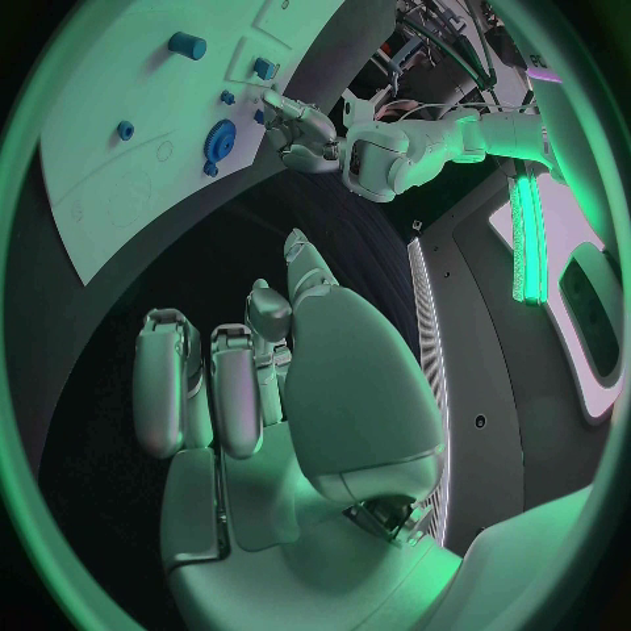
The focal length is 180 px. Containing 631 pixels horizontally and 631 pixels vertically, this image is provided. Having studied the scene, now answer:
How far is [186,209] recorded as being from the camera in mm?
262

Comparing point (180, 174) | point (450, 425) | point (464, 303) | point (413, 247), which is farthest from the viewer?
point (413, 247)

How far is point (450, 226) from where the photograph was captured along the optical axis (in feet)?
7.136

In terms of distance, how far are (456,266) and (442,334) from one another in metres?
0.851

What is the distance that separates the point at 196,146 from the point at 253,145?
0.561 ft

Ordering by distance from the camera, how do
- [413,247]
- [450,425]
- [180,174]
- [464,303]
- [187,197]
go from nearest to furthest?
[180,174] → [187,197] → [450,425] → [464,303] → [413,247]

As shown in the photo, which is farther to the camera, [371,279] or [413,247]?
[413,247]

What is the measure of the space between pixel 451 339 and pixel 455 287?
591mm

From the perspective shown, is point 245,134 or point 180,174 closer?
point 180,174

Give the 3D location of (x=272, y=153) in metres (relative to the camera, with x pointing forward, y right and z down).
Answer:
(0.419, -0.107, -0.372)

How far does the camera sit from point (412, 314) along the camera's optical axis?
182.9 centimetres

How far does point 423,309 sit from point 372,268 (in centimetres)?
87.6

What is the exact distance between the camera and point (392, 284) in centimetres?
173.1

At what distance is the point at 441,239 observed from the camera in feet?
7.268

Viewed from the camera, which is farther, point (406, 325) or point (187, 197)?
point (406, 325)

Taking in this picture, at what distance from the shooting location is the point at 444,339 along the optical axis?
1.424 meters

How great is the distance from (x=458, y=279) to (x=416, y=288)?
59.5 cm

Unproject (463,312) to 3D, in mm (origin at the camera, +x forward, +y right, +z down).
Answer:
(1380, 1521, -28)

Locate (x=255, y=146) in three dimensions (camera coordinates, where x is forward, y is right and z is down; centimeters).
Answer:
(32.0, -12.3, -30.6)

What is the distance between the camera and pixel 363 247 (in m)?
1.562

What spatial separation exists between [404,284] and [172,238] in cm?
224.9

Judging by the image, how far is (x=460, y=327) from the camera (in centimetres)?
133.2

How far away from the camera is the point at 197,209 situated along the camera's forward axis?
0.299m
